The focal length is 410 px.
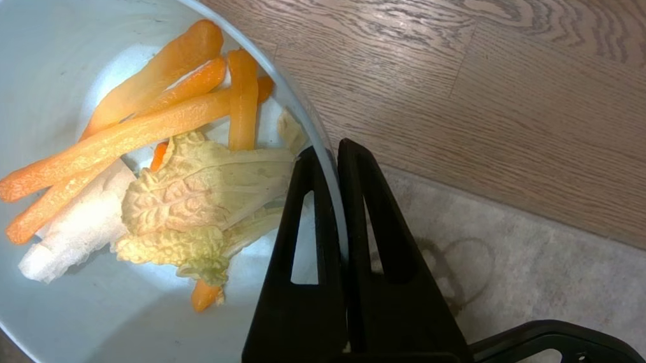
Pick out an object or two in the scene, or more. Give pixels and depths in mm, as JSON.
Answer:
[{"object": "scraps", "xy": [160, 156], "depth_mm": 124}, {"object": "pale bluish dish", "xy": [7, 99], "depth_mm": 113}]

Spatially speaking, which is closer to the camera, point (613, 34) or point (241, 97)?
point (241, 97)

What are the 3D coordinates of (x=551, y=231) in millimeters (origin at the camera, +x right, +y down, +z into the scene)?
(384, 84, 714)

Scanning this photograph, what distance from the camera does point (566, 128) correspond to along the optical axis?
676 millimetres

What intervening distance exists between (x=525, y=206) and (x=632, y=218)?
0.167 metres

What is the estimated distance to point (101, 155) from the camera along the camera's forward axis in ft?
0.382

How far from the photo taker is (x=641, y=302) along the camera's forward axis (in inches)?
28.47

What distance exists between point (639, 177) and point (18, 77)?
823mm

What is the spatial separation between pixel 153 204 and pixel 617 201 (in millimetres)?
779

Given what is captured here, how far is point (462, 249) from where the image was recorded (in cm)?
73.7

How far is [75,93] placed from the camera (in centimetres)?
13.0

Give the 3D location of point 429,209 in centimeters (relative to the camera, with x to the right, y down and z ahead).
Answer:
(18.4, 5.0, 73.0)

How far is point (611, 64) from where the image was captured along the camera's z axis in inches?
25.46

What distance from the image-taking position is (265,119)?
0.128m

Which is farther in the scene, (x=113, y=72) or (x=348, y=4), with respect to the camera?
(x=348, y=4)

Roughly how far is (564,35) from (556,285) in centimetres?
41.7

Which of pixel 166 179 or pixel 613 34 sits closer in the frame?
pixel 166 179

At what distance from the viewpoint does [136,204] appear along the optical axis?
123mm
